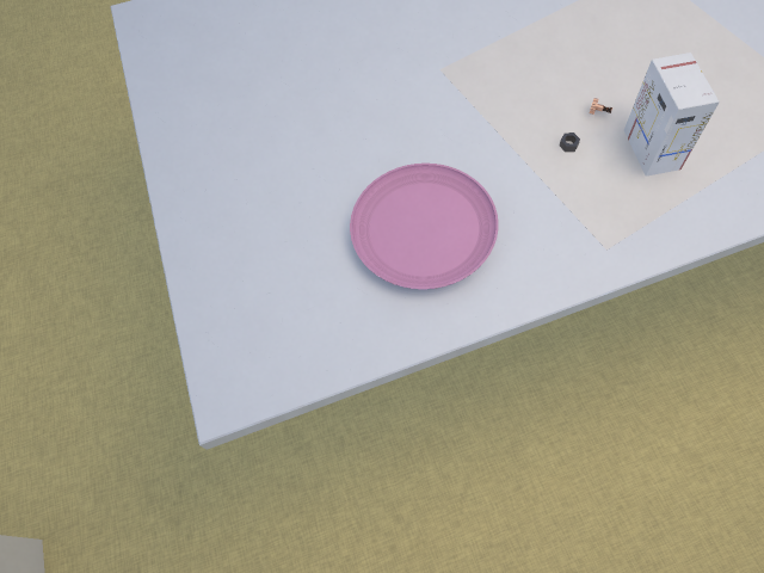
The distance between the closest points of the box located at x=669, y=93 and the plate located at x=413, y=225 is 231mm.
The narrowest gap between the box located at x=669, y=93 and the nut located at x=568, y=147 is 75mm.
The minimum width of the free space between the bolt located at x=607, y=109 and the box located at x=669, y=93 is 31mm.
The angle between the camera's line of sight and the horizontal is 63 degrees.
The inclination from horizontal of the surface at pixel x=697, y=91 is 0 degrees.
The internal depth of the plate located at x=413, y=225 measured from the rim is 14mm.
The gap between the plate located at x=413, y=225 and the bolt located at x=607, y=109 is 221mm.
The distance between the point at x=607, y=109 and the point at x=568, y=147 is 96mm.
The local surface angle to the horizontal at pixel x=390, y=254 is 0 degrees.
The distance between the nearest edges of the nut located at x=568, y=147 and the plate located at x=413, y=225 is 146mm.
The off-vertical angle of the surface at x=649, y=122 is 0 degrees.
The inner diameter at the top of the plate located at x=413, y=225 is 198mm.
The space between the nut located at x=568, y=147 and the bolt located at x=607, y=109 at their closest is 52mm.
